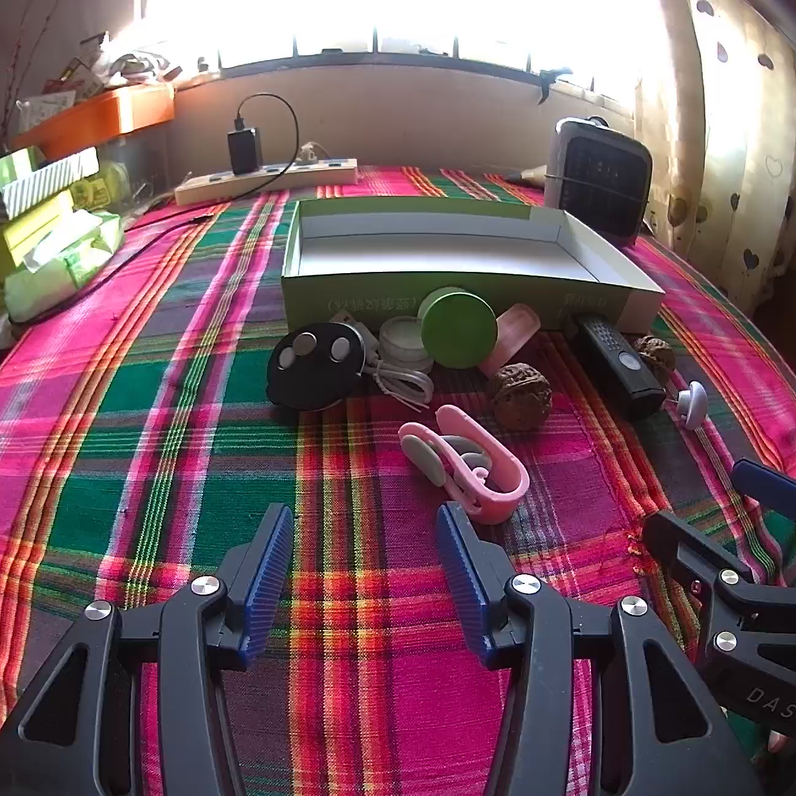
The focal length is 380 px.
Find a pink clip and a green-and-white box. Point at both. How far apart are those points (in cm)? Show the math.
Pink clip: at (477, 457), depth ≈ 12.5 cm
Green-and-white box: at (364, 255), depth ≈ 25.6 cm
Offset across the image ≈ 13.6 cm
Depth offset = 25.6 - 12.5 = 13.1 cm
Straight-line distance = √(offset across the image² + depth offset²) = √(13.6² + 13.1²) = 18.9 cm
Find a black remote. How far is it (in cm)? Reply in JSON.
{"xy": [606, 355], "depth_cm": 15.4}
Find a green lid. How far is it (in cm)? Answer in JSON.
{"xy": [456, 319], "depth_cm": 15.0}
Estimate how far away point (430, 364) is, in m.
0.16
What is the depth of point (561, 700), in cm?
4.2
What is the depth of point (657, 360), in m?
0.16
